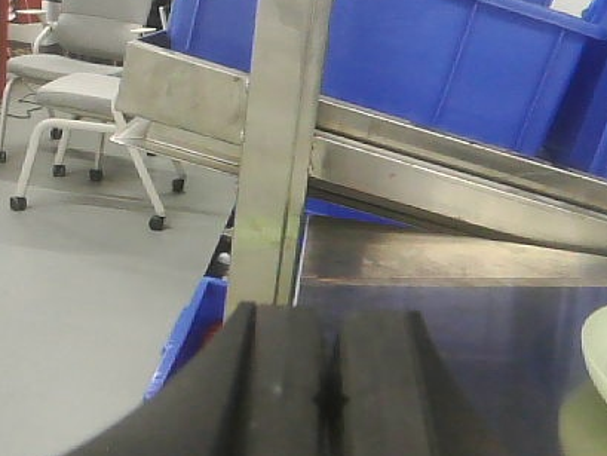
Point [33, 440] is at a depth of 58.7 in.
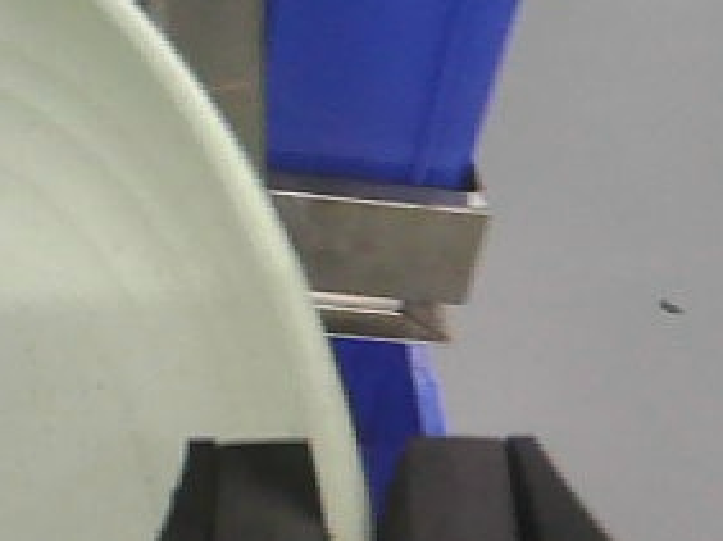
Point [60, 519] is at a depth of 6.1 in.
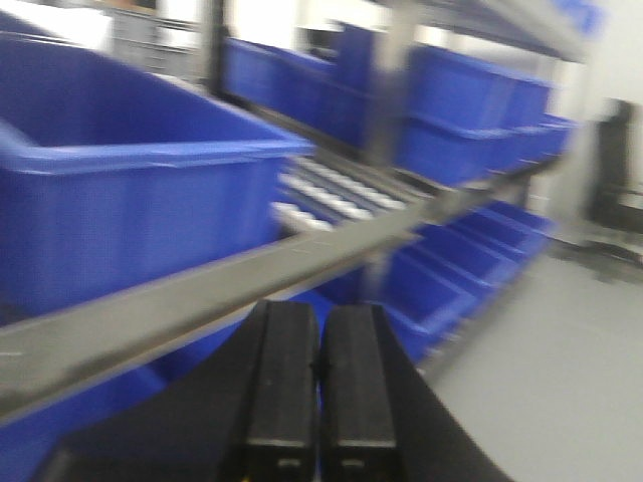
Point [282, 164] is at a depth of 25.2 in.
